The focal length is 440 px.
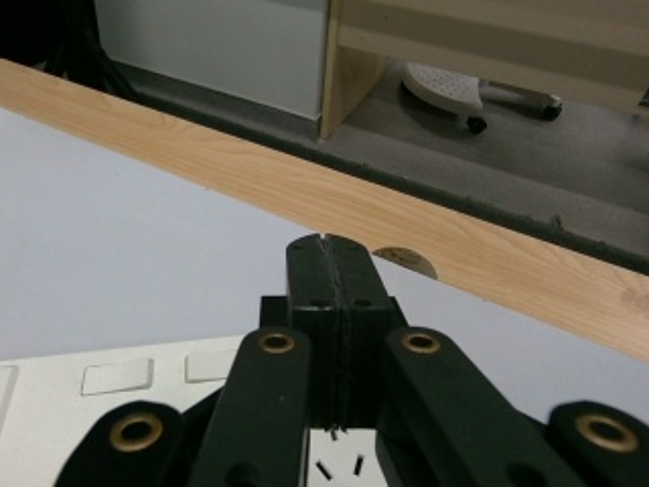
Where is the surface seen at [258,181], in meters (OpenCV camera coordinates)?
(-0.056, -0.052, 0.366)

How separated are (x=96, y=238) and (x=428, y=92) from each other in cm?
158.4

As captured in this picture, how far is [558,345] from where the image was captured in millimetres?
250

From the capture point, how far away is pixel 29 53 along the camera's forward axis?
1.125 metres

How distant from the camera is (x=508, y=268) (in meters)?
0.320

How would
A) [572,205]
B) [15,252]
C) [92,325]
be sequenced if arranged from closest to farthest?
[92,325], [15,252], [572,205]

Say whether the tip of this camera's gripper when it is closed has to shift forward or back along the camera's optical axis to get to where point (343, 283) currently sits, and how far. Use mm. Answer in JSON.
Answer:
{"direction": "back", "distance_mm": 23}

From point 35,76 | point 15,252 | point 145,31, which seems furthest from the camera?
point 145,31

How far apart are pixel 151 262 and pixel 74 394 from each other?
0.338ft

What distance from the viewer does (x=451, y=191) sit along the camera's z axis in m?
1.407

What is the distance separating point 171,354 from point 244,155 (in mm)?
236

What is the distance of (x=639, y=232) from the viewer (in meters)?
1.343

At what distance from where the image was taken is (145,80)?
1.661m

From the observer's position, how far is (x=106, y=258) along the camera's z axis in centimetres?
26.3

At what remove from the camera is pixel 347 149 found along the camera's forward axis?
60.15 inches

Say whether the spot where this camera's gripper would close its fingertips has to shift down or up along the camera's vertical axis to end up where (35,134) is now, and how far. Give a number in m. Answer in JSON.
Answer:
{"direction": "up", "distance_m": 0.099}

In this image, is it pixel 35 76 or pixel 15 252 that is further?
pixel 35 76

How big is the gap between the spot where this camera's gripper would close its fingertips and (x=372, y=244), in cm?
21.7

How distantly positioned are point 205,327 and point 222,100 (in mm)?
1512

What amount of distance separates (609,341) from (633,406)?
0.061 meters

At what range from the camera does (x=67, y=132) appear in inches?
15.55

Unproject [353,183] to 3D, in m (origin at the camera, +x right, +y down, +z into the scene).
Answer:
(0.024, -0.050, 0.376)

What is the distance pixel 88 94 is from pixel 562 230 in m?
1.282

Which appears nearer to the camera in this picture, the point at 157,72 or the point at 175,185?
the point at 175,185

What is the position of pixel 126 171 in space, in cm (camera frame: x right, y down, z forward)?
(-15.2, -5.5, 32.7)

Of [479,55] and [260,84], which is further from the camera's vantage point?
[260,84]

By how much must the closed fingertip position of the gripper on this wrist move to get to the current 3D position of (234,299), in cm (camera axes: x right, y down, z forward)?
(-5.1, 2.6, 13.8)
